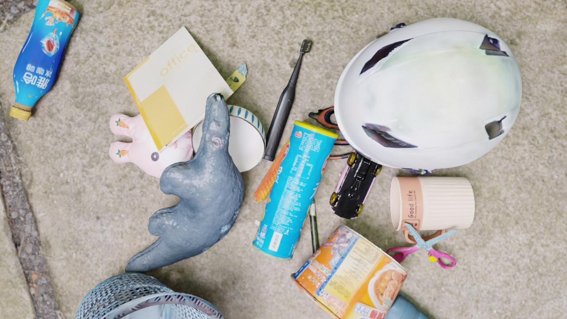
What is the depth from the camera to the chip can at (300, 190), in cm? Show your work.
Edge pixels: (312, 125), (264, 252)
Physical size parallel to the image plane ≈ 21.4 cm
Size in the image = sqrt((312 - 264)^2 + (252 - 125)^2) = 136 px
Focal length ≈ 410 px
Depth = focal length * physical size / size in the image = 410 * 21.4 / 136 = 64.5 cm
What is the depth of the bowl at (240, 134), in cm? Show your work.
Edge pixels: (191, 140), (265, 140)
Physical size parallel to the image plane ≈ 12.0 cm
Size in the image = 265 - 191 = 74 px
Depth = focal length * physical size / size in the image = 410 * 12.0 / 74 = 66.5 cm
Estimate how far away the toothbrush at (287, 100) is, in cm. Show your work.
Edge pixels: (306, 39), (266, 159)
Physical size parallel to the image plane ≈ 21.2 cm
Size in the image = sqrt((306 - 266)^2 + (159 - 39)^2) = 126 px
Depth = focal length * physical size / size in the image = 410 * 21.2 / 126 = 69.0 cm
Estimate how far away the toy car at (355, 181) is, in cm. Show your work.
Edge pixels: (367, 158), (339, 216)
Physical size parallel to the image plane ≈ 10.4 cm
Size in the image = sqrt((367 - 339)^2 + (216 - 158)^2) = 64 px
Depth = focal length * physical size / size in the image = 410 * 10.4 / 64 = 66.6 cm
